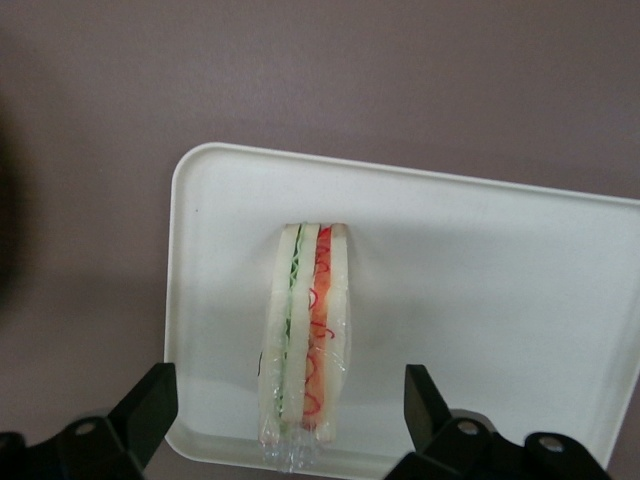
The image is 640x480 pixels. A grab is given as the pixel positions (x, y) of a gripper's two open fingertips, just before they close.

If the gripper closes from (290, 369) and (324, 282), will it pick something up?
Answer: No

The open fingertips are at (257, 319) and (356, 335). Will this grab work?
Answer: Yes

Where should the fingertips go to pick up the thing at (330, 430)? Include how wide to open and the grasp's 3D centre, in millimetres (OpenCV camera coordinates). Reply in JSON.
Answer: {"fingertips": [[248, 329], [362, 341]], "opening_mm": 74, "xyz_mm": [-11, 59, 252]}

